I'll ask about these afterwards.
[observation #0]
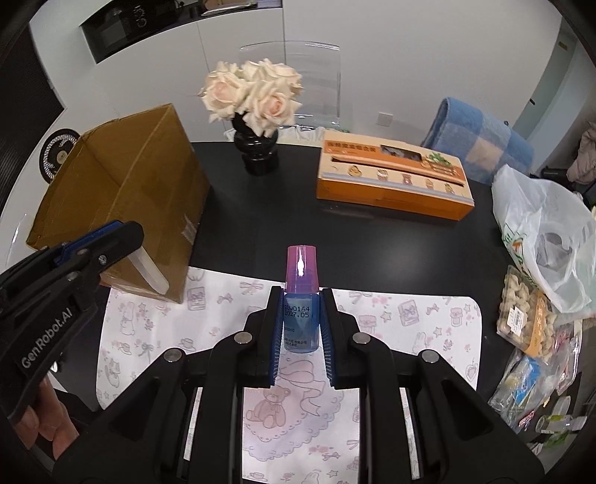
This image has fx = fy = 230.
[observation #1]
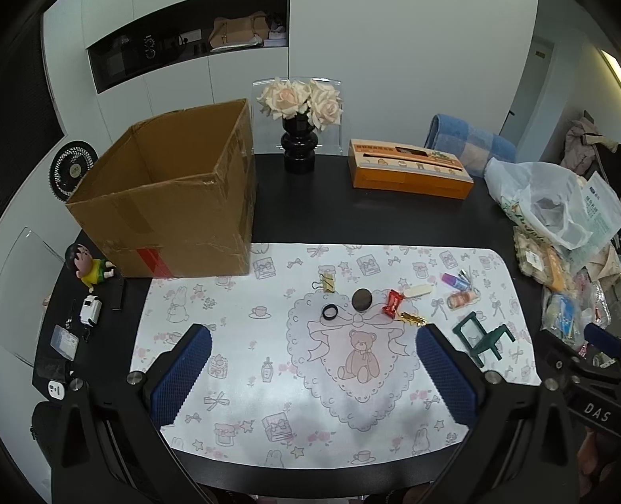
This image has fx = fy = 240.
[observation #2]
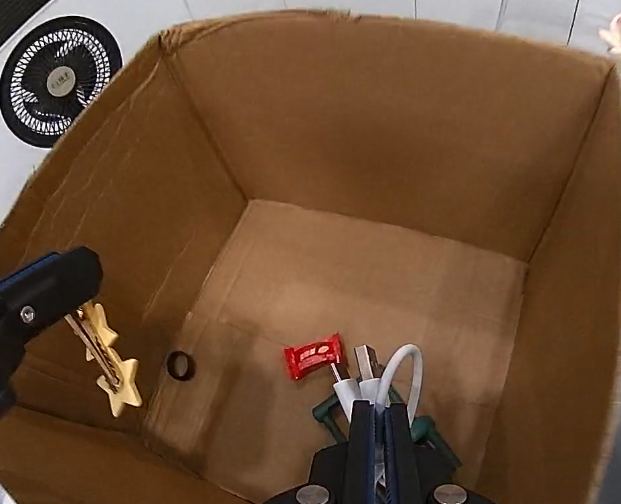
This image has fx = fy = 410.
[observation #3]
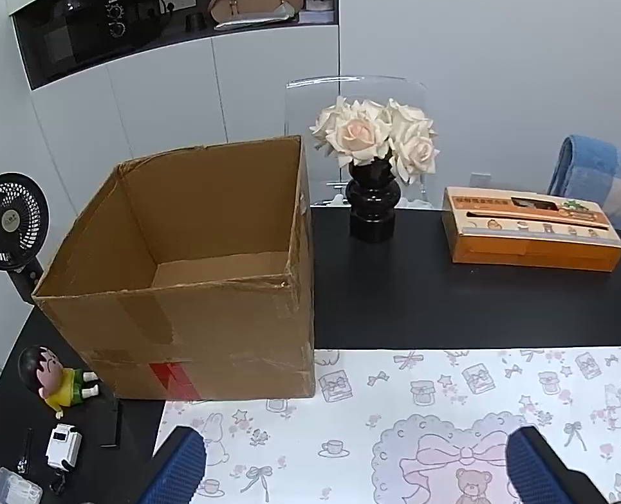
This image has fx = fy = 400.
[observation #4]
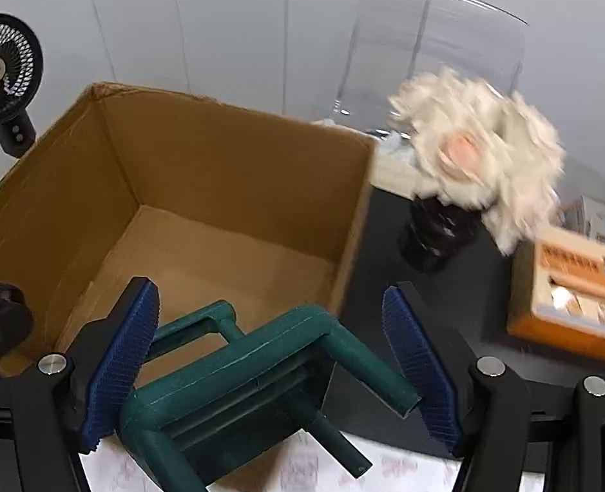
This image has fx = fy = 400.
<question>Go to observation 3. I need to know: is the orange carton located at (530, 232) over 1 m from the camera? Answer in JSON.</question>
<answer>{"result": false}</answer>
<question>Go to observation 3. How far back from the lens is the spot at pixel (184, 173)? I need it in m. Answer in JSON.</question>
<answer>{"result_m": 0.564}</answer>
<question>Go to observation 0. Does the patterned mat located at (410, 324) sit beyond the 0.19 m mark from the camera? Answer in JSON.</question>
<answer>{"result": true}</answer>
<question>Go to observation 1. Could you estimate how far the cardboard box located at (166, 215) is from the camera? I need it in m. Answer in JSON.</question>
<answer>{"result_m": 0.285}</answer>
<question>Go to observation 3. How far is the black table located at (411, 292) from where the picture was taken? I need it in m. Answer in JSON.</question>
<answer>{"result_m": 0.598}</answer>
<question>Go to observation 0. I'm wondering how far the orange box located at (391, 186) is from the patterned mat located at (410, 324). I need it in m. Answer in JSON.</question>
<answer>{"result_m": 0.250}</answer>
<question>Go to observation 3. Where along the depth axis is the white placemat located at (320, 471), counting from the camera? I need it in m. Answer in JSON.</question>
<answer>{"result_m": 0.403}</answer>
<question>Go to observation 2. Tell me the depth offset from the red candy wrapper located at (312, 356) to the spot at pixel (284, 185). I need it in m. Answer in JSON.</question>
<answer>{"result_m": 0.068}</answer>
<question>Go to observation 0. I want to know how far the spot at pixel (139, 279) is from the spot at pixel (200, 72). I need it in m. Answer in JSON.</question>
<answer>{"result_m": 1.212}</answer>
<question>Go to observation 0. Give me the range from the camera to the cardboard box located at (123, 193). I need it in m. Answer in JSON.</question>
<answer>{"result_m": 0.213}</answer>
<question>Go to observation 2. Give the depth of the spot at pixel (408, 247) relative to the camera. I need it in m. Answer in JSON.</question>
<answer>{"result_m": 0.351}</answer>
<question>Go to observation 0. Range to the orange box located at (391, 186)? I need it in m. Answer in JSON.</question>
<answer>{"result_m": 0.389}</answer>
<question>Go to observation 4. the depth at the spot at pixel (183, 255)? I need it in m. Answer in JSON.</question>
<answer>{"result_m": 0.477}</answer>
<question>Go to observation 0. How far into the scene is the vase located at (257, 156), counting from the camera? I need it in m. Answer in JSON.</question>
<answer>{"result_m": 0.443}</answer>
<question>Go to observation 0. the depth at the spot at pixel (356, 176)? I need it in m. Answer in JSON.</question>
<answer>{"result_m": 0.394}</answer>
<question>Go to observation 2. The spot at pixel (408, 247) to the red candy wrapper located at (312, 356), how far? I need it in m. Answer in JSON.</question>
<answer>{"result_m": 0.126}</answer>
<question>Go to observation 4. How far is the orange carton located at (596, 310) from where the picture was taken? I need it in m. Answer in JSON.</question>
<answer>{"result_m": 0.402}</answer>
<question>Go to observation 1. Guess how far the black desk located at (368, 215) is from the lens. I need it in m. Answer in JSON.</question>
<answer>{"result_m": 0.527}</answer>
